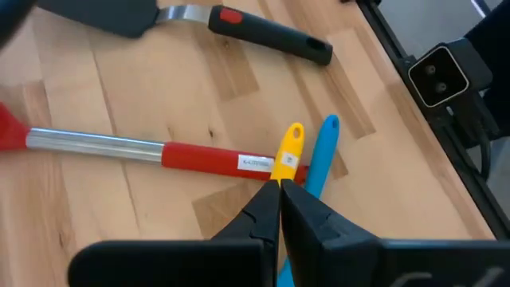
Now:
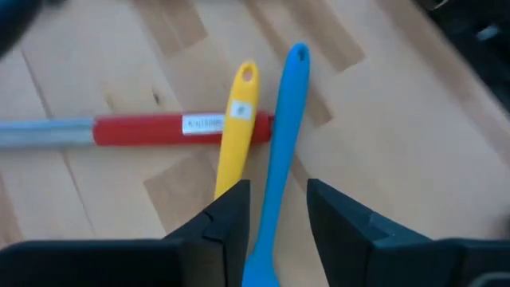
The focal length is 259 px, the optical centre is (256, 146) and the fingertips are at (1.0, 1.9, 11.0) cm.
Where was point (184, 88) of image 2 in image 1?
[235, 130]
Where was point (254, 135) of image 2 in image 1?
[295, 179]
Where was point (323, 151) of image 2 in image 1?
[339, 199]
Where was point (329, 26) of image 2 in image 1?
[352, 103]
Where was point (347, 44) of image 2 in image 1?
[363, 119]
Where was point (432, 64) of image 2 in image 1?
[420, 146]
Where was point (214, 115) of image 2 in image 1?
[263, 158]
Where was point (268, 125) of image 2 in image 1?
[303, 172]
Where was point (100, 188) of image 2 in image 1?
[153, 201]
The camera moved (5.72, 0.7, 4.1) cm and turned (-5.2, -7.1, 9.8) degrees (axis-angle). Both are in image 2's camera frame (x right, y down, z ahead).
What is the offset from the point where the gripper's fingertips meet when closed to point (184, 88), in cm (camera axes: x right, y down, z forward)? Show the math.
Match in image 1: (235, 130)
Lens distortion: small
Without the rotation = (235, 130) rotated by (5.2, 7.1, -9.8) degrees = (263, 107)
Shift in x = 263 − 184 = 79 px
Pixels from centre = 263 − 256 = 7 px
Depth = (focal length × move right − pixels from centre × move ahead) / shift = (259 × 5.72 − 7 × 4.1) / 79 = (1481.48 − 28.7) / 79 = 1452.78 / 79 = 18.4 cm
Right of the camera = (x − centre x) × depth / focal length = (184 − 256) × 18.4 / 259 = -5.1 cm
Down from the camera = (y − centre y) × depth / focal length = (88 − 146) × 18.4 / 259 = -4.1 cm
Offset = (right, down, depth) − fingertips = (-5.1, -4.1, 18.4) − (1.0, 1.9, 11.0) = (-6.1, -6.0, 7.4) cm
Would closing now pinch that exact spot? no
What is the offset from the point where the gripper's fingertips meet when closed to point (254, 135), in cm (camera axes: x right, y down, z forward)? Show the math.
Match in image 1: (295, 179)
Lens distortion: small
Without the rotation = (295, 179) rotated by (5.2, 7.1, -9.8) degrees = (331, 146)
Shift in x = 331 − 254 = 77 px
Pixels from centre = 331 − 256 = 75 px
Depth = (focal length × move right − pixels from centre × move ahead) / shift = (259 × 5.72 − 75 × 4.1) / 77 = (1481.48 − 307.5) / 77 = 1173.98 / 77 = 15.2 cm
Right of the camera = (x − centre x) × depth / focal length = (254 − 256) × 15.2 / 259 = -0.1 cm
Down from the camera = (y − centre y) × depth / focal length = (135 − 146) × 15.2 / 259 = -0.6 cm
Offset = (right, down, depth) − fingertips = (-0.1, -0.6, 15.2) − (1.0, 1.9, 11.0) = (-1.1, -2.5, 4.2) cm
Would closing now pinch that exact spot? no
